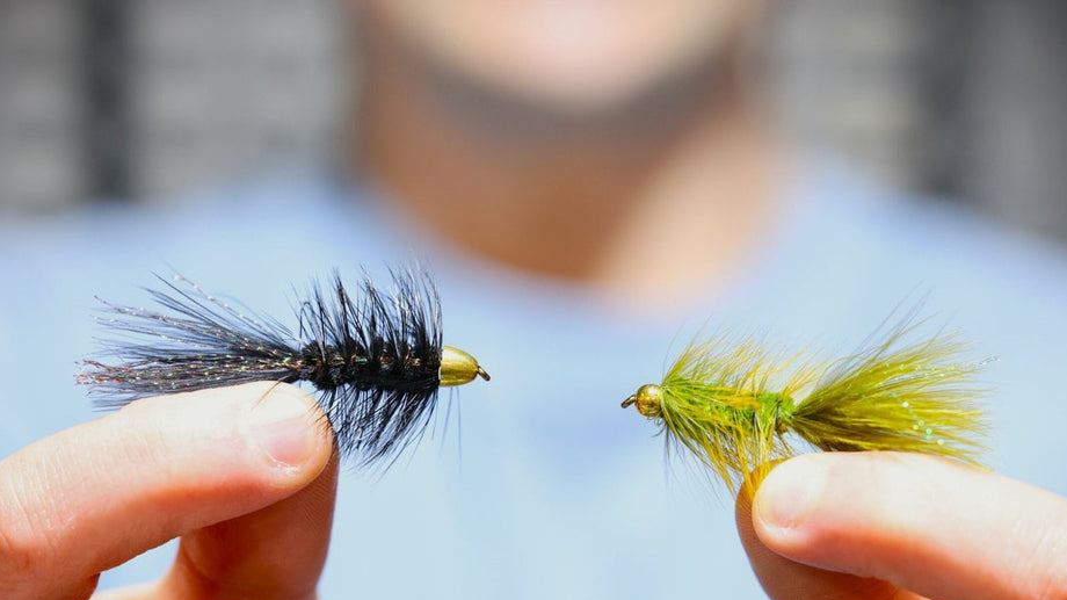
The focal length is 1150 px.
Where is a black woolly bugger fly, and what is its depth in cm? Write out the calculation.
Location: (326, 352)
Edge pixels: (103, 344), (486, 375)
Apparent size = √((486 - 103)² + (375 - 344)²) = 384 px
True size ≈ 6.0 cm
Depth = focal length · true size / apparent size = 1150 · 6.0 / 384 = 18.0 cm
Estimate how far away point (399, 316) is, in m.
0.180
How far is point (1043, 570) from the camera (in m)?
0.145
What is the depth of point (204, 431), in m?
0.149
